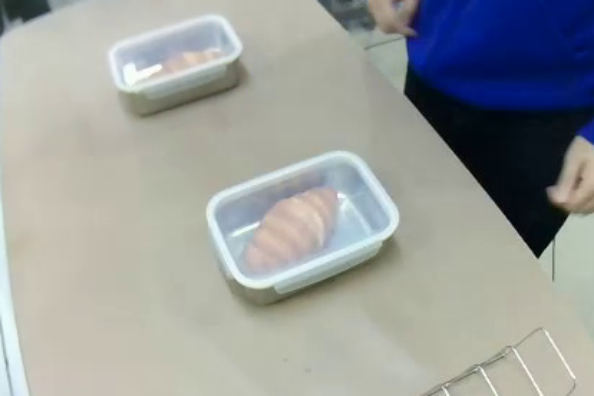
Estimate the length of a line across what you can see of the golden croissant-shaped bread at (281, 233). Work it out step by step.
Physical size ~ 11.3 cm
Endpoints: (246, 248), (336, 212)
Size in pixels = sqrt((336 - 246)**2 + (248 - 212)**2) = 97 px
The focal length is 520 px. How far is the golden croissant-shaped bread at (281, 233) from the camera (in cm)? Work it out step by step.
Distance = focal length * physical size / size in pixels = 520 * 11.3 / 97 = 60.6 cm
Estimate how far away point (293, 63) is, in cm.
77.3
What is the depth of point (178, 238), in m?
0.609
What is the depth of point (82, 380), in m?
0.519
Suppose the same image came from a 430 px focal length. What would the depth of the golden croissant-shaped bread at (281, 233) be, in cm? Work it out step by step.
Distance = focal length * physical size / size in pixels = 430 * 11.3 / 97 = 50.1 cm
